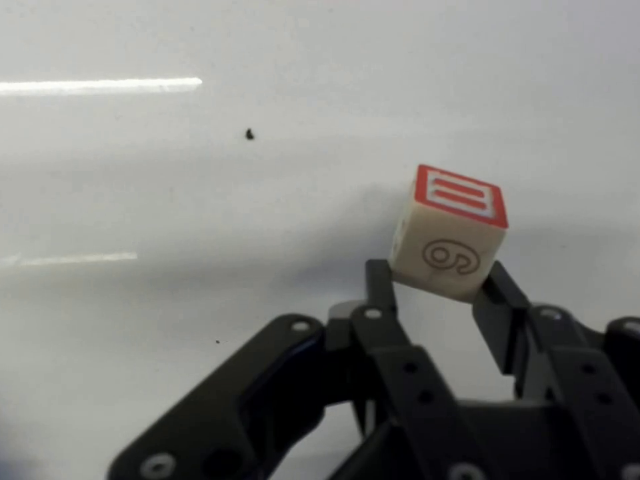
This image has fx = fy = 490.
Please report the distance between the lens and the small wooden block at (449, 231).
The camera is 0.143 m from the small wooden block at (449, 231).
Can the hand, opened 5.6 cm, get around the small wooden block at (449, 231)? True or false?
True.
